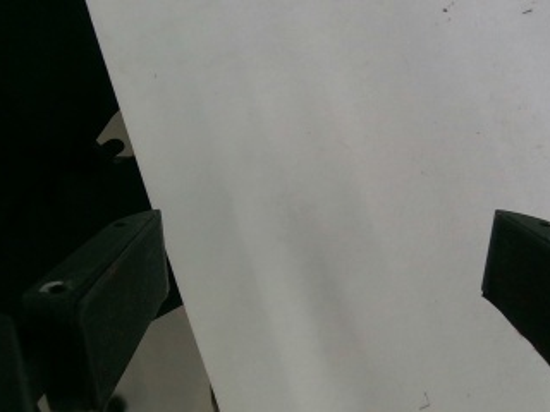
Please tell me the depth of the white counter at (373, 172) as seen from the camera.
A: 360 millimetres B: 193 millimetres
B: 193 millimetres

What's the depth to the point at (420, 110)?
A: 192 millimetres B: 96 millimetres
A: 192 millimetres

please estimate depth for the point at (433, 124)
A: 190 millimetres B: 1009 millimetres C: 331 millimetres D: 578 millimetres
A: 190 millimetres

Could you estimate how far the point at (64, 237) is from the camera?
A: 1195 millimetres B: 316 millimetres C: 614 millimetres D: 2324 millimetres
B: 316 millimetres

What's the depth of the point at (348, 54) in this frame?
A: 200 millimetres B: 440 millimetres
A: 200 millimetres

